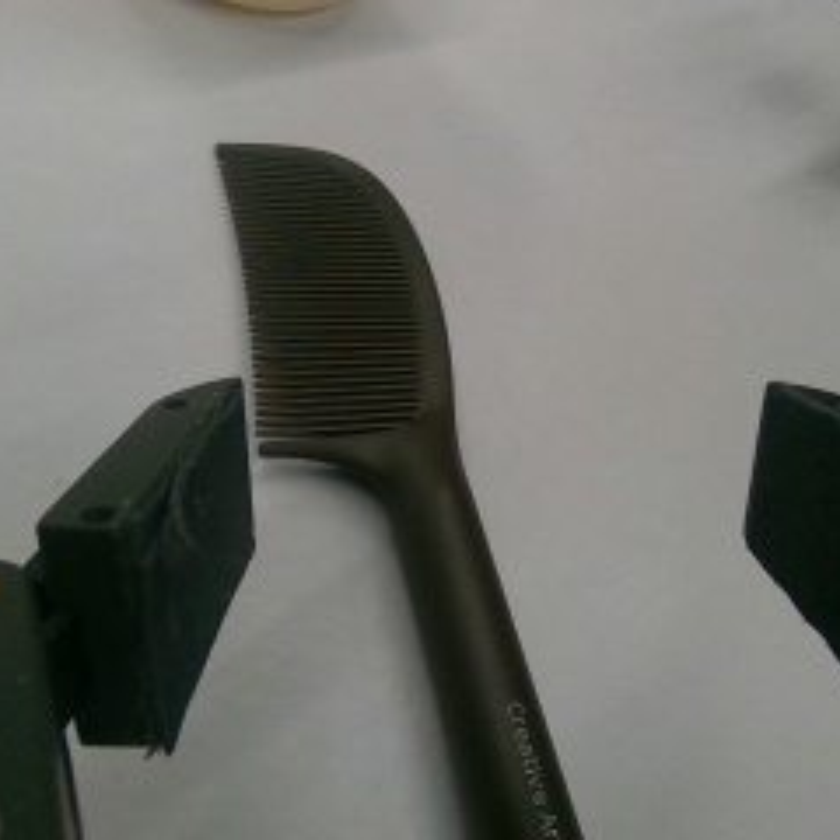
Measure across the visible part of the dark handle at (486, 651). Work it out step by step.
Actual size ≈ 1.8 cm
Edge pixels: (432, 668), (519, 641)
Apparent size = √((519 - 432)² + (668 - 641)²) = 91 px
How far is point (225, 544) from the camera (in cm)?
9.0
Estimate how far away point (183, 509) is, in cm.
7.8
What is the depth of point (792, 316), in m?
0.278
